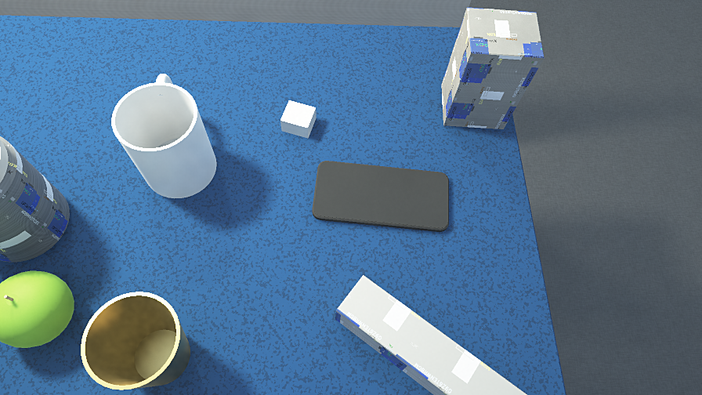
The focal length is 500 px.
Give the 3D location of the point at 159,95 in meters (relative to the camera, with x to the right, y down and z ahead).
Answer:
(-0.193, -0.103, 0.506)

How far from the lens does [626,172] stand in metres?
1.34

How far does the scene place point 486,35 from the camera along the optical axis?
1.659ft

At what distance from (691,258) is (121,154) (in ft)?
4.28

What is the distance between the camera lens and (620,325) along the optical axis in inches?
45.49

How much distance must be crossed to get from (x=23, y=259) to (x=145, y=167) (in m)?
0.15

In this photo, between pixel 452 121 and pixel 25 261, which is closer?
pixel 25 261

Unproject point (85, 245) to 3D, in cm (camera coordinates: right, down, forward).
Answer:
(-27.4, 5.0, 51.9)

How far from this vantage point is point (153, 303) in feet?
1.40

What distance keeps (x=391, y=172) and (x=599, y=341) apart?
0.85 metres

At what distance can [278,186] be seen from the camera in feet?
1.84

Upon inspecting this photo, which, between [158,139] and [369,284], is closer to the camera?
[369,284]

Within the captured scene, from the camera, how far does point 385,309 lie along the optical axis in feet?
1.53

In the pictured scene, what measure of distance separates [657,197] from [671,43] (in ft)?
1.88

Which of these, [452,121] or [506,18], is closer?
[506,18]

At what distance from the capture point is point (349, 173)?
56.3 cm

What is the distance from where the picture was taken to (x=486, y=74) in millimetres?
521
